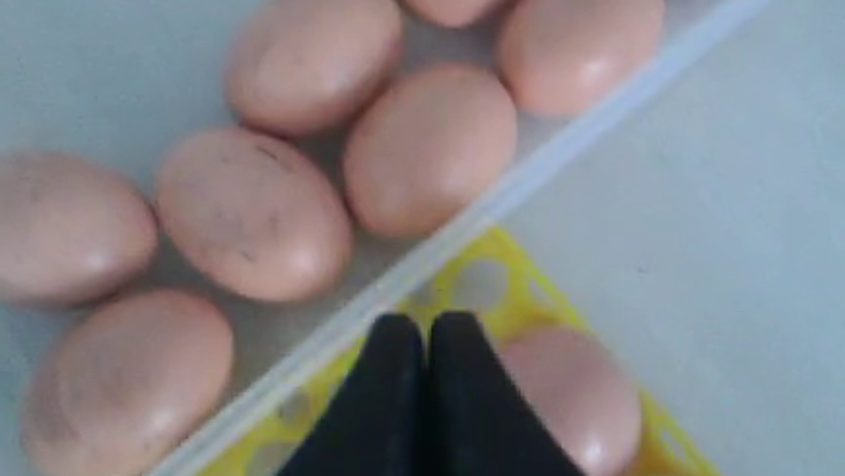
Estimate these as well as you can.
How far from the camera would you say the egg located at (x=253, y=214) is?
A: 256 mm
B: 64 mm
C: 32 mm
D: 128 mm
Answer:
A
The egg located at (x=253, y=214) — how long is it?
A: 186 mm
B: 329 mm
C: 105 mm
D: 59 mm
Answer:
D
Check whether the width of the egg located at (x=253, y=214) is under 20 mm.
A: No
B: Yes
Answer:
A
